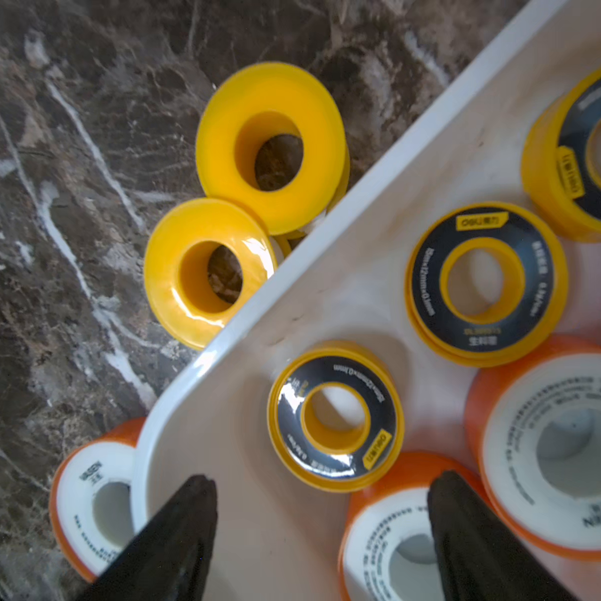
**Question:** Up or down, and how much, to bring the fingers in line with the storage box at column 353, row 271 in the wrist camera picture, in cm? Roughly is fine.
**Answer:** Up: 3 cm

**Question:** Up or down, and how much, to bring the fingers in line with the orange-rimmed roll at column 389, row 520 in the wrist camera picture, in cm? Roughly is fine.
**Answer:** Down: 4 cm

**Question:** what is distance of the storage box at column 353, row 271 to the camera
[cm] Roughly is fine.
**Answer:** Approximately 14 cm

